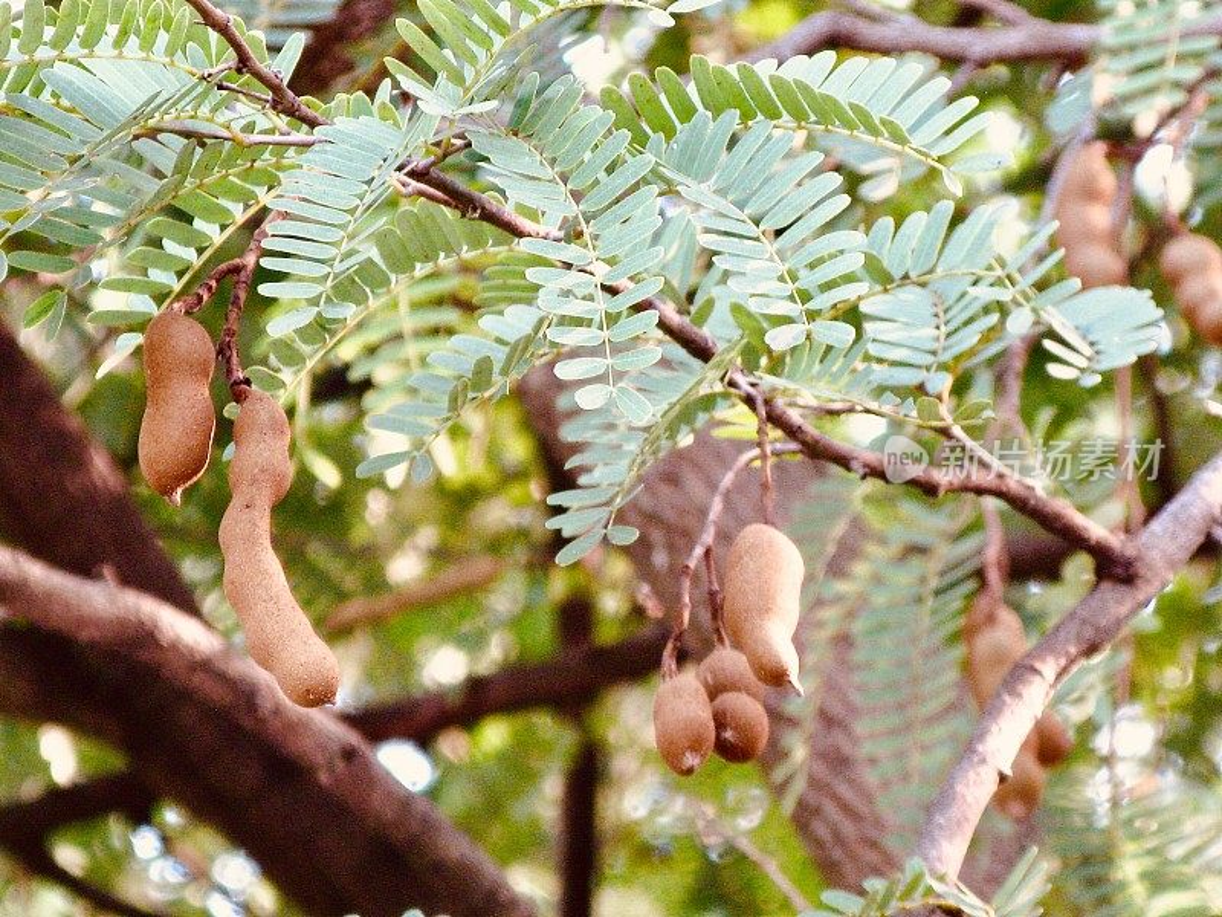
<question>What's the end-to-end length of the small brown pod at (261, 563)?</question>
<answer>Approximately 8.7 cm.</answer>
<question>What's the depth of the tree branch at (807, 434) in this frame?</question>
<answer>79.5 cm or so.</answer>
<question>please estimate depth for the small brown pod at (261, 563)</question>
<answer>I'd estimate 68.7 cm.</answer>
